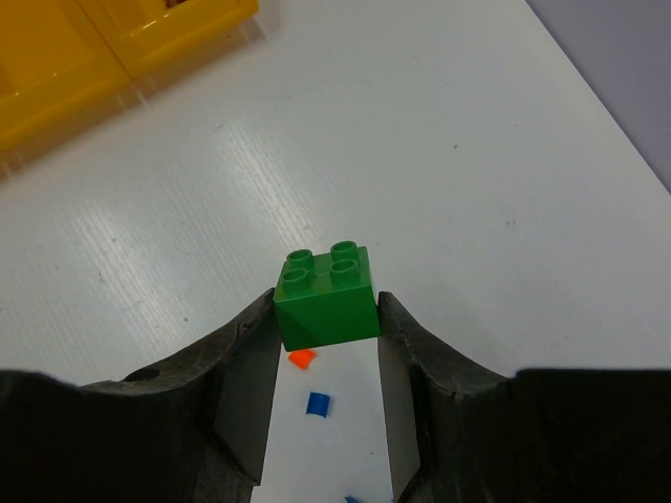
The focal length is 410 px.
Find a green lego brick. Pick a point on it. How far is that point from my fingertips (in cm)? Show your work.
Where the fingertips would meet: at (329, 300), depth ~ 14.9 cm
Green lego brick: at (325, 293), depth ~ 12.4 cm
Ahead = object depth - fingertip depth = 12.4 - 14.9 = -2.5 cm
Right of the fingertips ~ 0.0 cm
Down from the fingertips ~ -0.5 cm
Distance = sqrt(ahead**2 + right**2 + down**2) = sqrt((-2.5)**2 + 0.0**2 + (-0.5)**2) = 2.5 cm
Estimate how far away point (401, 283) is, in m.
0.339
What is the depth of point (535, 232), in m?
0.354
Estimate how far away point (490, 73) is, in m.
0.375
